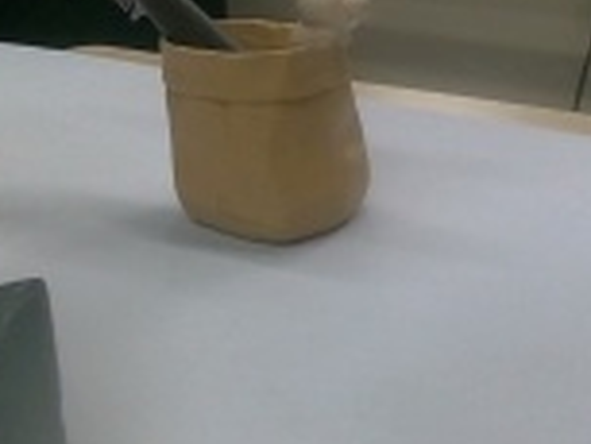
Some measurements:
### Would the point at (507,32) be farther from the viewpoint than the point at (222,357)? Answer yes or no.
yes

### The point at (280,357) — depth in inches?
10.8

### How far would I have to move to get from the point at (480,299) to the point at (492,303) in a straight line in inches?
0.2

### Work out how far the point at (507,32) is from the point at (280,357). Answer in inches.
54.6

### From this vantage point, how far off is the point at (295,237) in inches?
13.5

### Tell me which of the point at (480,299) and the point at (457,1) is more distant from the lens.
point at (457,1)

### Depth reading at the point at (492,303) in inches?
11.5

